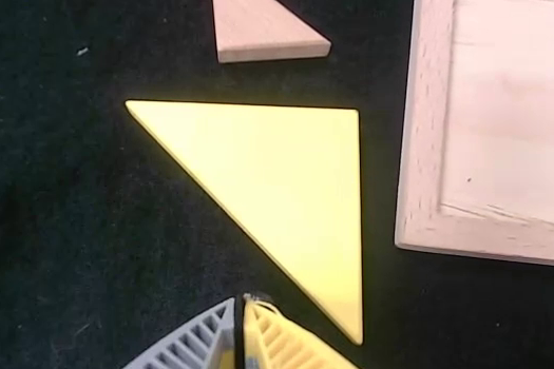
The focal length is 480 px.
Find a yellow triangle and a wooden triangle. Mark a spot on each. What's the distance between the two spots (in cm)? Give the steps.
Yellow triangle: pixel (285, 183), depth ≈ 14.2 cm
Wooden triangle: pixel (261, 26), depth ≈ 14.8 cm
Gap in the image plane ≈ 5.0 cm
Depth gap = 14.8 - 14.2 = 0.6 cm
Total distance = √(gap in the image plane² + depth gap²) = √(5.0² + 0.6²) = 5.0 cm
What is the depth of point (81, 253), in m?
0.14
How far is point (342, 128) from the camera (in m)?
0.14
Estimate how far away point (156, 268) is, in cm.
13.8
